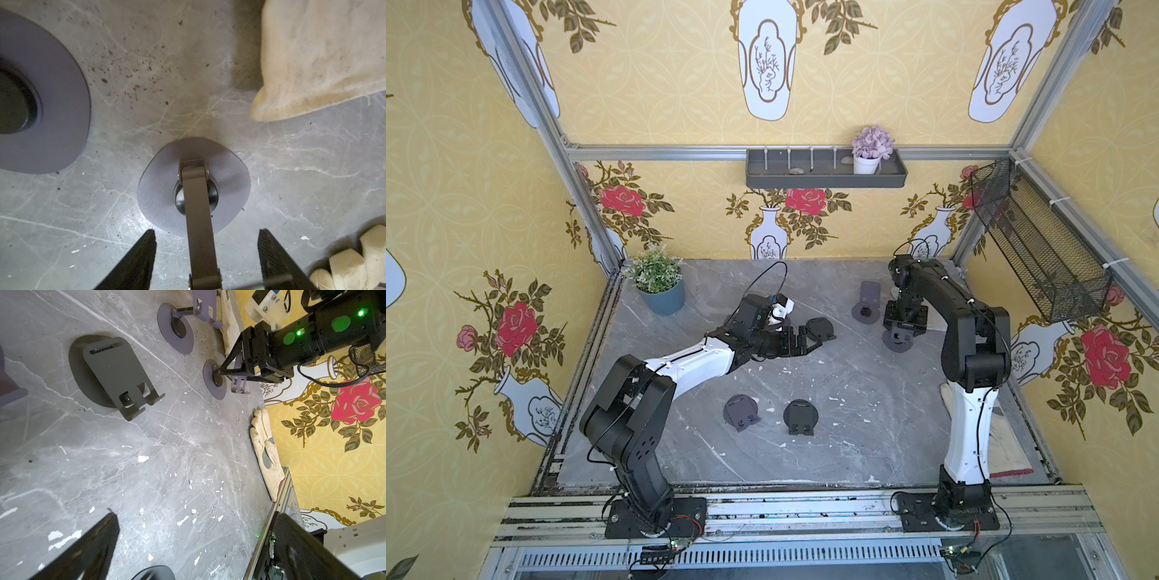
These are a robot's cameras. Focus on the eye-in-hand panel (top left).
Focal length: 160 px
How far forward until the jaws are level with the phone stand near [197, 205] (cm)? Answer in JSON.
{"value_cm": 0.8}
